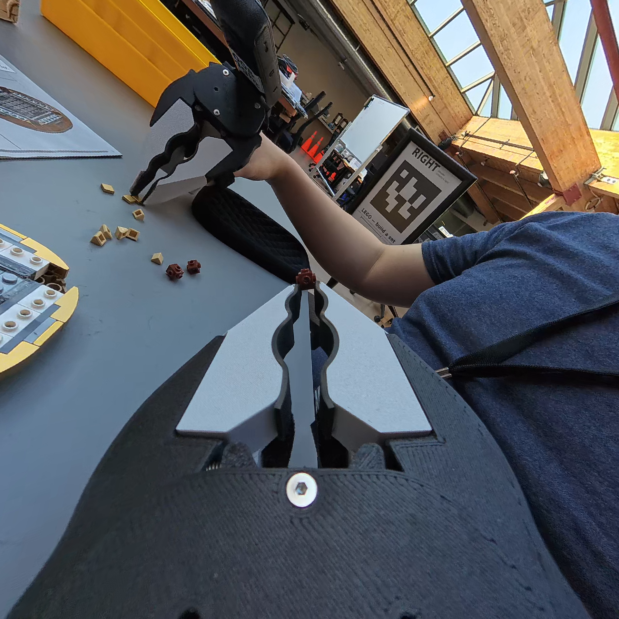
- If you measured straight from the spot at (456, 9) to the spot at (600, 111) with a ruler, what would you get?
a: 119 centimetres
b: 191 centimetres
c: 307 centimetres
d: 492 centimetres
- c
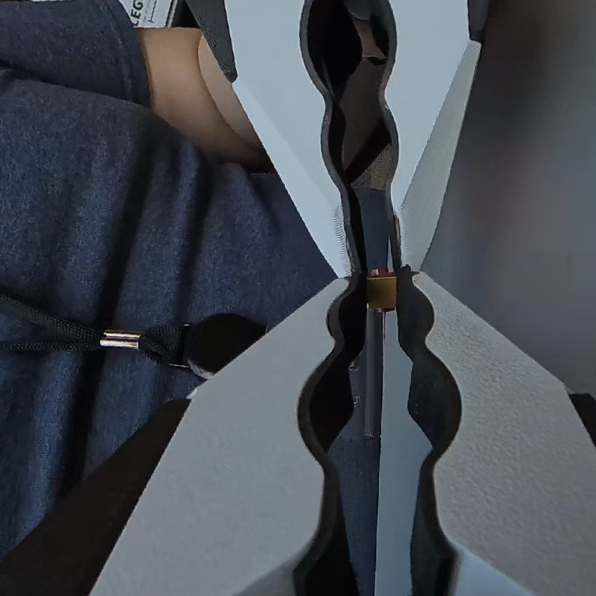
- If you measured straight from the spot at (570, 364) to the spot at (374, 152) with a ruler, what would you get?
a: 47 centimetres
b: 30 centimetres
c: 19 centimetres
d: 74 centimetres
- c
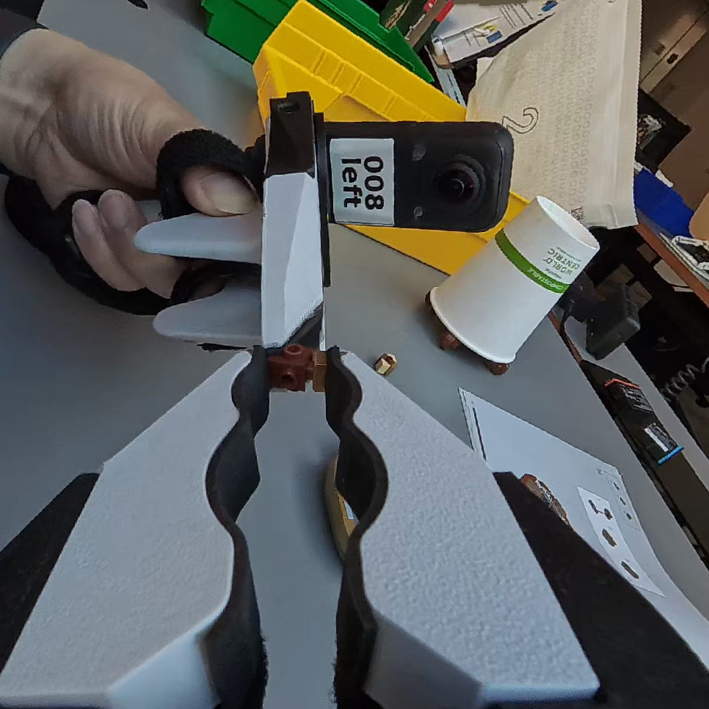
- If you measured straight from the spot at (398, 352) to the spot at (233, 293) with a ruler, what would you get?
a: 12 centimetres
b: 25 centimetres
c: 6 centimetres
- b
